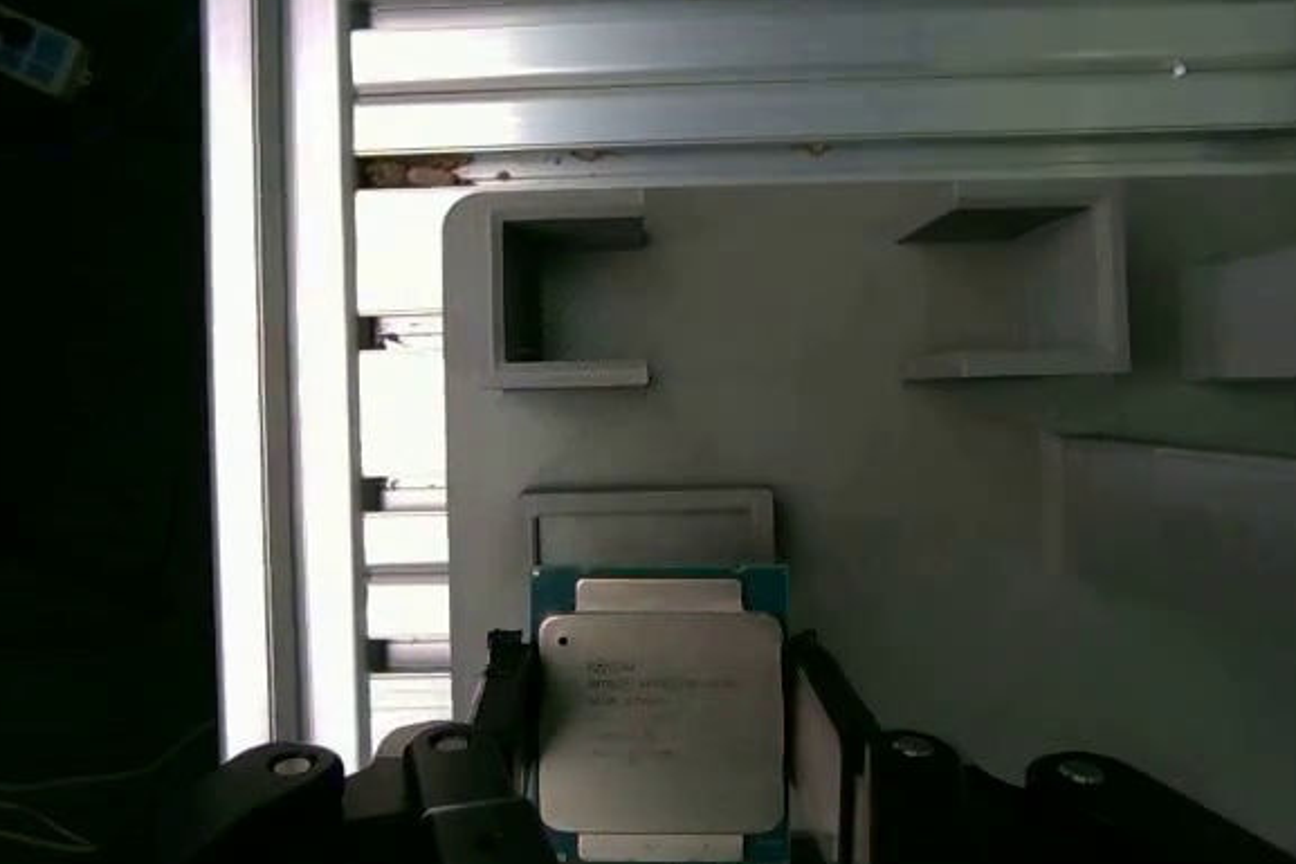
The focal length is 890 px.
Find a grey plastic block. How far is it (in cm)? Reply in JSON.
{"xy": [1023, 297], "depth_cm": 20.4}
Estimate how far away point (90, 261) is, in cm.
104.6
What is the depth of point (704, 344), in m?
0.211
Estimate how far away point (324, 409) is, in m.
0.220
